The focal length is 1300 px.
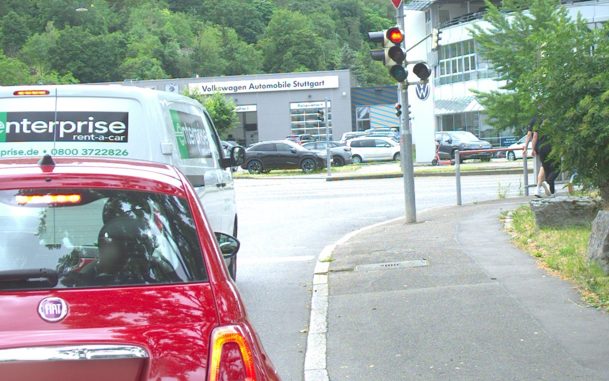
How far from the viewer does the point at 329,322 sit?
10372mm

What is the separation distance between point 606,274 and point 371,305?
6.69 ft

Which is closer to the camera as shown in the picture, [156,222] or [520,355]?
[156,222]

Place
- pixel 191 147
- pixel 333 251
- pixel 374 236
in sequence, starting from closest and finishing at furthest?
pixel 191 147 < pixel 333 251 < pixel 374 236

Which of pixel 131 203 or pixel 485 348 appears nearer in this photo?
pixel 131 203

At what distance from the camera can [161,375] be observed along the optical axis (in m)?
4.17

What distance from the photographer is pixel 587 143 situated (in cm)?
1813

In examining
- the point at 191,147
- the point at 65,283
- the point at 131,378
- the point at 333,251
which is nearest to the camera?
the point at 131,378

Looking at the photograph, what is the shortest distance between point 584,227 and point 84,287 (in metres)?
10.5

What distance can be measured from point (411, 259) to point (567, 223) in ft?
7.65

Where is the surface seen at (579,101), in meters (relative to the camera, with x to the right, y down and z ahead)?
(3.92, -1.26, 18.43)

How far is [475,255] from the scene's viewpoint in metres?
14.2

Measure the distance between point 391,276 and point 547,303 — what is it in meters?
2.74

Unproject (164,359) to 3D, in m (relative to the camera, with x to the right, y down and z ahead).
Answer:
(-0.45, 0.54, 4.17)

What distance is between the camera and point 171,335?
4.26m

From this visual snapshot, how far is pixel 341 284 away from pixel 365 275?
678 mm

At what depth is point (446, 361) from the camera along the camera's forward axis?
27.6 ft

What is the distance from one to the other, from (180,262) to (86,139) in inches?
183

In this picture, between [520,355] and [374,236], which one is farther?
[374,236]

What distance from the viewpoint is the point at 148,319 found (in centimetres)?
425

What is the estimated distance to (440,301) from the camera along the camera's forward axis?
11015 millimetres

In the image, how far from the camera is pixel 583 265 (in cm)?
1237

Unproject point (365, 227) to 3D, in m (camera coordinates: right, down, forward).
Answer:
(0.98, 0.59, 20.72)
